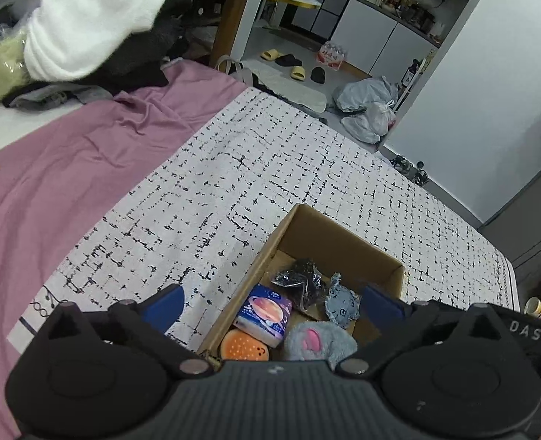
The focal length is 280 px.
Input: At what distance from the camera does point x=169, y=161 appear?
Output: 442 mm
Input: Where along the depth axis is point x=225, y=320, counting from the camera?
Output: 216 mm
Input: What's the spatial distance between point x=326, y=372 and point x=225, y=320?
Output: 173 mm
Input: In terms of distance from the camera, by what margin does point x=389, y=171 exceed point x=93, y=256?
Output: 317 mm
